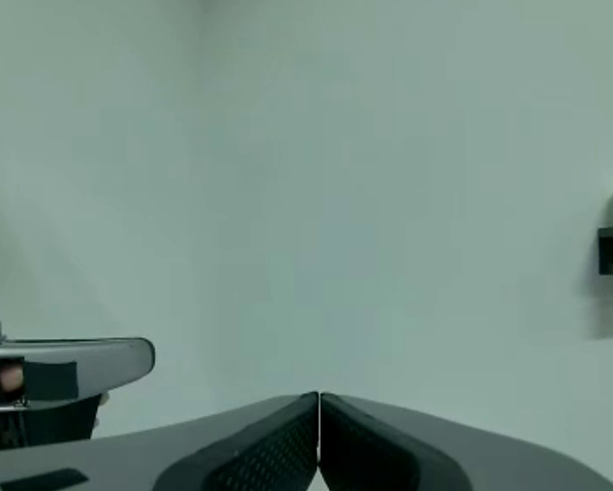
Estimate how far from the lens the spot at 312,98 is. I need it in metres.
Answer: 0.639m
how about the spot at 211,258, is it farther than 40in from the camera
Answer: nope
